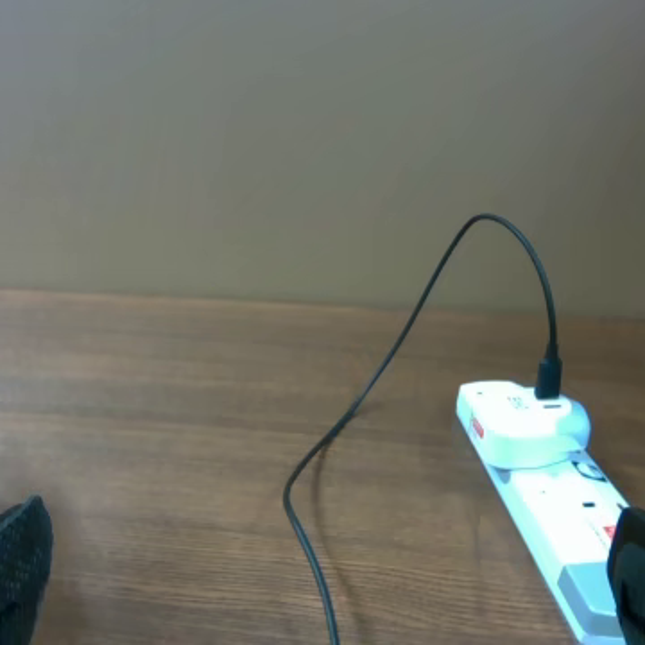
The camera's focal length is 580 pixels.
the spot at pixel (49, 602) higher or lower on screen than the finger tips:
lower
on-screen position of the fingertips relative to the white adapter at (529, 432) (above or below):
below
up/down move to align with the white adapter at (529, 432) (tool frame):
down 0.13 meters
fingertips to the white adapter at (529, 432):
0.28 meters
